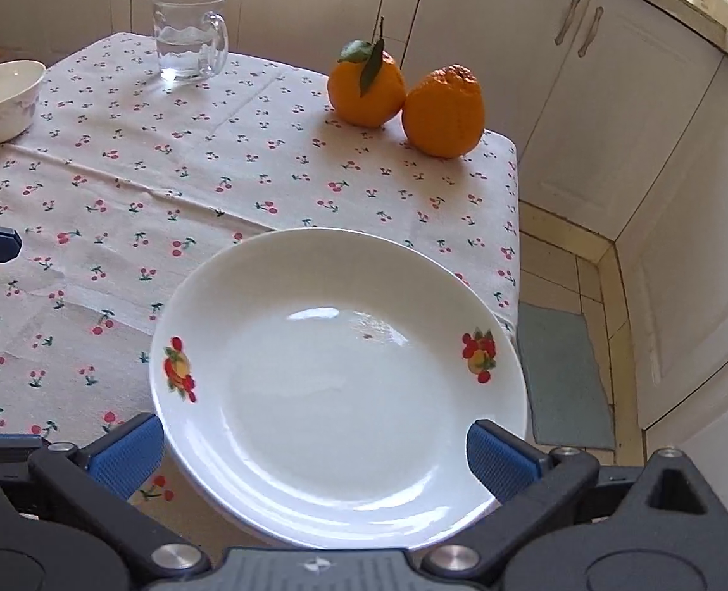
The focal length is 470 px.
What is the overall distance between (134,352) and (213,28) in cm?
34.6

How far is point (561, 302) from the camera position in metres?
1.185

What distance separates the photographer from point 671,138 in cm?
99.3

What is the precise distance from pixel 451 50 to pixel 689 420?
965 millimetres

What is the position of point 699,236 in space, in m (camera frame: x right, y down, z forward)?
(0.738, -0.133, 0.837)

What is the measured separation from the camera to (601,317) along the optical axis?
1.188 metres

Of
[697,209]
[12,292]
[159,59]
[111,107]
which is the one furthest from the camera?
[697,209]

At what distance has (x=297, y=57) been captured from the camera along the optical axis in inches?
44.95

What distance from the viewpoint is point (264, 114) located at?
43.2 centimetres

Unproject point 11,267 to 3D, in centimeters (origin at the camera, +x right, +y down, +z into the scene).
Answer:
(-23.1, -2.1, 24.8)

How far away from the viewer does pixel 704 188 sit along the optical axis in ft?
2.782

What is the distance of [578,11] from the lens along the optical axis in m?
0.866

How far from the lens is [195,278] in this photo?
22.4 centimetres

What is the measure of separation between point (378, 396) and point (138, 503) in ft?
0.442

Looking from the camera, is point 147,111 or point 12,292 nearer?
point 12,292

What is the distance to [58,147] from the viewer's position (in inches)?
13.30

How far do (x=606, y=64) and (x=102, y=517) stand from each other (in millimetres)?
1231

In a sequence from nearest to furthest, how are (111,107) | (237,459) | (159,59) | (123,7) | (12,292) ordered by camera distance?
1. (237,459)
2. (12,292)
3. (111,107)
4. (159,59)
5. (123,7)

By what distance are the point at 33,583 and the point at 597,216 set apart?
1421mm

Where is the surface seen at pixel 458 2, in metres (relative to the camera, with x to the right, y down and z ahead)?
(0.236, -0.686, 0.940)

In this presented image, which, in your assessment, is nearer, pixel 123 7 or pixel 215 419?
pixel 215 419

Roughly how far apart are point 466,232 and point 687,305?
0.751 meters

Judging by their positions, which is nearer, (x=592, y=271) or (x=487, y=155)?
(x=487, y=155)
